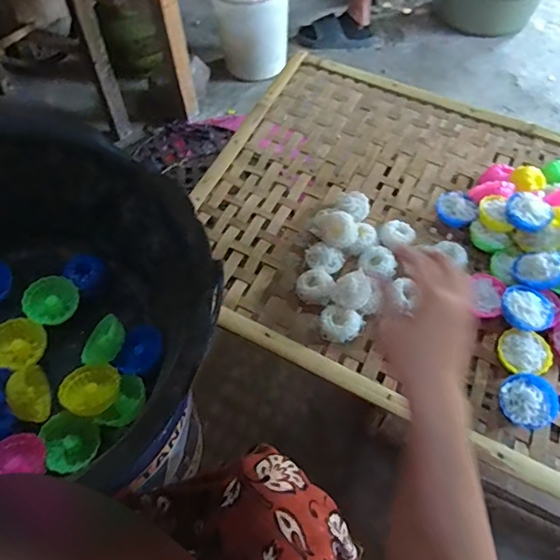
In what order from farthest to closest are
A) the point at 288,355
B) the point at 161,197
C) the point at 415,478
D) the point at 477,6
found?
the point at 477,6 > the point at 288,355 > the point at 161,197 > the point at 415,478

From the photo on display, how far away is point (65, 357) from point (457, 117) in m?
0.77

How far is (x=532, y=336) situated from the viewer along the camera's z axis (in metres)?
0.57

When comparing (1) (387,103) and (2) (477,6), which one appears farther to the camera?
(2) (477,6)

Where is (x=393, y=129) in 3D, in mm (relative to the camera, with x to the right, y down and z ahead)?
(204, -270, 847)

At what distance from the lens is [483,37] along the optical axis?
163.3 cm

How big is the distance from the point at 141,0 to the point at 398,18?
1001mm

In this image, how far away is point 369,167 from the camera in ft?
2.59

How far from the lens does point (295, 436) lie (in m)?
0.87

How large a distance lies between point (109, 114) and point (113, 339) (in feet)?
3.44

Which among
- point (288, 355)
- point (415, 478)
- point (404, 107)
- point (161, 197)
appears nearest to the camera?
point (415, 478)

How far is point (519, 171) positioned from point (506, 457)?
446 mm

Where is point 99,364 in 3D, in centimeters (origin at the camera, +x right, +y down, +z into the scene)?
(-20.0, 9.4, 51.1)

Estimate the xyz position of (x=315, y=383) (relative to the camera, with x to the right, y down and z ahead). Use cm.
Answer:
(6.9, 20.2, 90.2)

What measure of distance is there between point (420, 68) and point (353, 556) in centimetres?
148.6

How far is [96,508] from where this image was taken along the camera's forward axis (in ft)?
1.66

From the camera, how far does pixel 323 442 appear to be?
864 millimetres

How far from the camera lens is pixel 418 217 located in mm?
730

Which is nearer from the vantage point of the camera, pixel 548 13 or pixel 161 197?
pixel 161 197

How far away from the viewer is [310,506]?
477 mm

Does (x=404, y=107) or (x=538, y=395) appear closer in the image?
(x=538, y=395)

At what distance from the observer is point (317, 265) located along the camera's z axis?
652 mm

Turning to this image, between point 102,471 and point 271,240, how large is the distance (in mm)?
383
